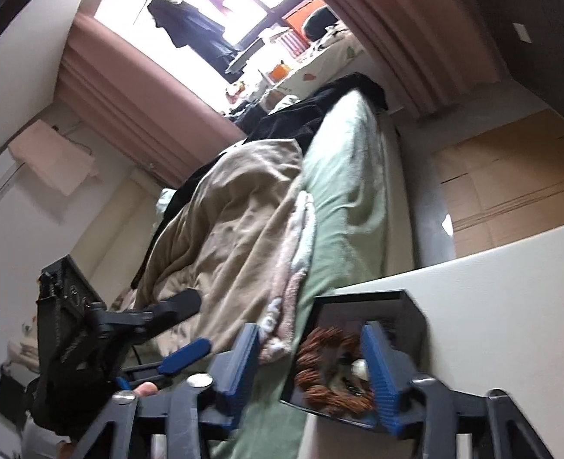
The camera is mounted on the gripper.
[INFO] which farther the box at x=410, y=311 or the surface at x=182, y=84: the surface at x=182, y=84
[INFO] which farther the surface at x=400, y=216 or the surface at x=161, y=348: the surface at x=400, y=216
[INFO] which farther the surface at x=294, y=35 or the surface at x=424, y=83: the surface at x=294, y=35
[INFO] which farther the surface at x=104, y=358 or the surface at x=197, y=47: the surface at x=197, y=47
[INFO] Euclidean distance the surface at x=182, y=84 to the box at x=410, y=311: 194 cm
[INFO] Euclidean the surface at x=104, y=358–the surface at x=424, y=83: 155 cm
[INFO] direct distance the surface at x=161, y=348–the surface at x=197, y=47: 211 cm
